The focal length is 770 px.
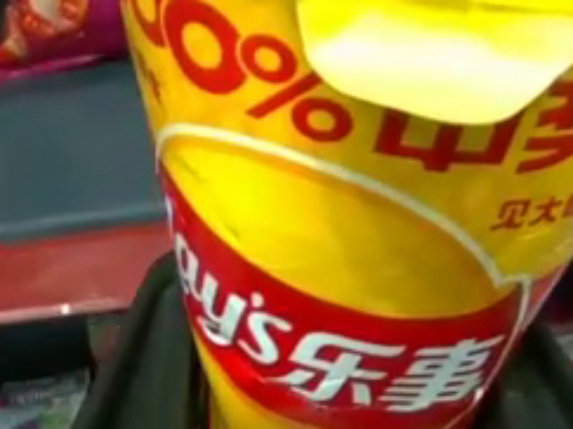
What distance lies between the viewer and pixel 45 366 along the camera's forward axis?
2.866ft

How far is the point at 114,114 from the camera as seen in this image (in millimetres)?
470

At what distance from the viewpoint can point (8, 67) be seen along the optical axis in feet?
1.725

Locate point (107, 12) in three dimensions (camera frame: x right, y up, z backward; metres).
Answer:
(-0.112, 0.123, -0.493)

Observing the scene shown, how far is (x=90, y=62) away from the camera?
0.522m

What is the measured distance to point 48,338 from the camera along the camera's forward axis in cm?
85.9

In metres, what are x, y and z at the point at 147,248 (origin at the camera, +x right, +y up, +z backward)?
(-0.070, -0.018, -0.382)

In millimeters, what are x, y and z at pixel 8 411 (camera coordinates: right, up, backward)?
(-309, -218, -822)

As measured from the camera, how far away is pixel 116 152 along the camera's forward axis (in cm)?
43.5

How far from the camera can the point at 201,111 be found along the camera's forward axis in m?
0.069

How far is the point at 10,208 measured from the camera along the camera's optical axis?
1.323 feet

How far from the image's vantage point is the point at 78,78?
515 mm
